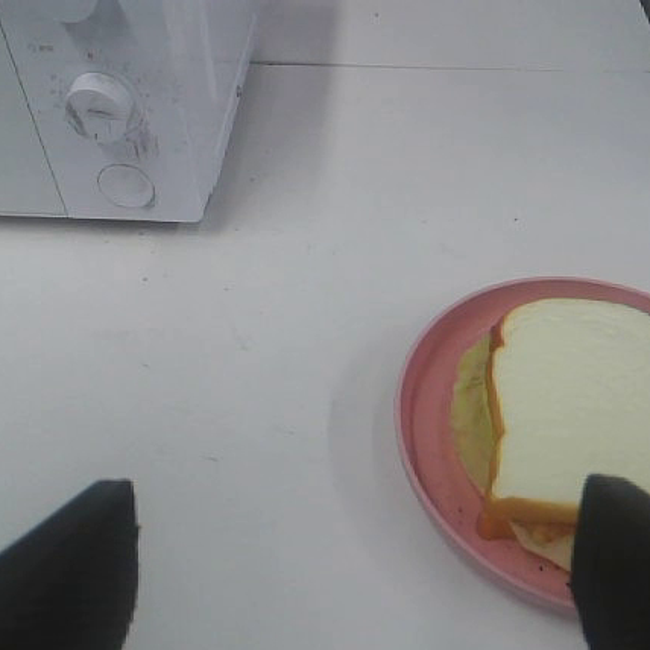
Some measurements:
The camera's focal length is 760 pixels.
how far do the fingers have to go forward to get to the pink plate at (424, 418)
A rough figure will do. To be level with the pink plate at (424, 418), the gripper must still advance 0.27 m.
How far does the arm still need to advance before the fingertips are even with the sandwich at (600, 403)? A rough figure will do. The remaining forward travel before the fingers are even with the sandwich at (600, 403) is 0.24 m.
